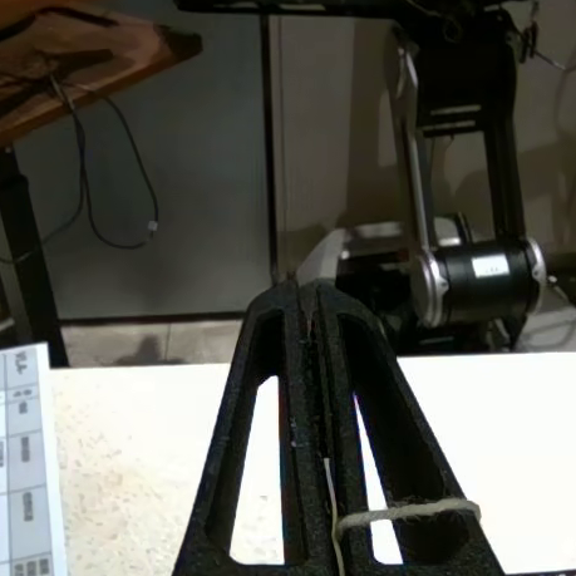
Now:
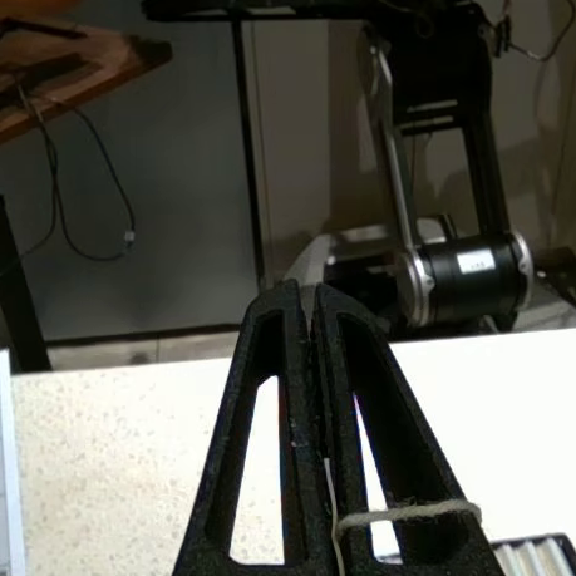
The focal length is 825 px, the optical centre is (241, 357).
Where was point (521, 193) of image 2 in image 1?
[537, 197]
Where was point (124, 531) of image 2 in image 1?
[160, 527]
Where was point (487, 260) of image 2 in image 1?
[501, 265]
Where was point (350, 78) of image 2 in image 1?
[374, 74]
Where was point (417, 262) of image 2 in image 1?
[432, 264]
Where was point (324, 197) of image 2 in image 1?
[341, 190]
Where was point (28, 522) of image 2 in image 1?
[67, 513]
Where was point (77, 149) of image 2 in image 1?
[99, 132]
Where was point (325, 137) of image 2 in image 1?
[346, 131]
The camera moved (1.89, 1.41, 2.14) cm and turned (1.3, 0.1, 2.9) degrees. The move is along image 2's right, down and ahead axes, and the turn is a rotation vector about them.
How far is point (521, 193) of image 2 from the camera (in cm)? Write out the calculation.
In image 1: (537, 197)
Lens distortion: small
Corrected for the turn = (537, 197) rotated by (-1.3, -0.1, -2.9) degrees = (526, 202)
Shift in y = 202 - 193 = 9 px, too small to triangulate
Depth ≈ 174.4 cm
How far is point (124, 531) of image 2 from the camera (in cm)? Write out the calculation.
In image 1: (160, 527)
Lens distortion: small
Corrected for the turn = (160, 527) rotated by (-1.3, -0.1, -2.9) degrees = (167, 551)
Shift in x = 167 - 124 = 43 px
Pixels from centre = 167 - 241 = -74 px
Depth = (focal length × move right - pixels from centre × move ahead) / shift = (825 × 1.89 - (-74) × 2.14) / 43 = (1559.25 - (-158.36)) / 43 = 1717.61 / 43 = 39.9 cm
